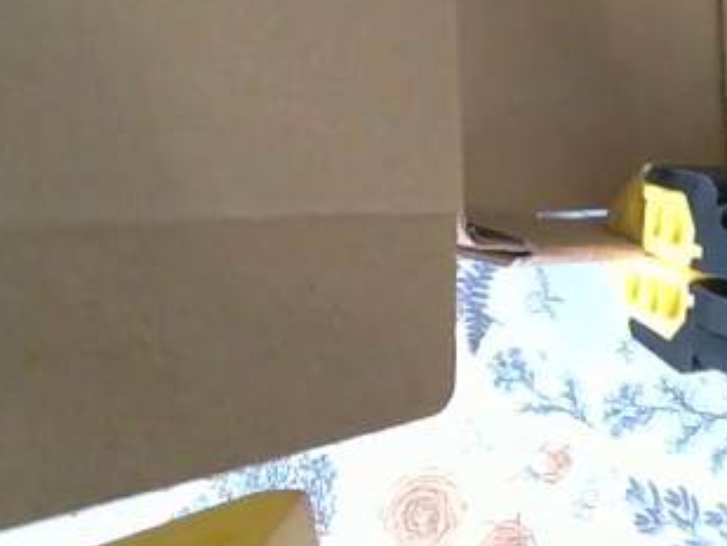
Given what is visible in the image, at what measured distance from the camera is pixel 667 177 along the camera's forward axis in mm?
242

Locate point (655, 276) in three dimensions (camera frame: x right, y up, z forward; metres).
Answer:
(0.081, -0.001, 0.248)

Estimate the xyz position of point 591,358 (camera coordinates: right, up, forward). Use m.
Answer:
(0.093, -0.035, 0.369)

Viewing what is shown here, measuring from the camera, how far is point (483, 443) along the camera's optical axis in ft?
1.164

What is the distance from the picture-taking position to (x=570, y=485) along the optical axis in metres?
0.372

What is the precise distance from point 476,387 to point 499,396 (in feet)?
0.038

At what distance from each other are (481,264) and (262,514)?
26.3cm

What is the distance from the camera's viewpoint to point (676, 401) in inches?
15.27

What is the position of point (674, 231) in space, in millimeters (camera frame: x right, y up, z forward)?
(84, 11, 240)

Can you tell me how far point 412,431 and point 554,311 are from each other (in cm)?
7.3

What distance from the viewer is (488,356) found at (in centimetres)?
35.1

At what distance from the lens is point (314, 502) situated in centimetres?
33.2

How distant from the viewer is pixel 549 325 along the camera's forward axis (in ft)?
1.180

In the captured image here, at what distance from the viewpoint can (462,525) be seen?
0.355m

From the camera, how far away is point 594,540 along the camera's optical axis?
379mm
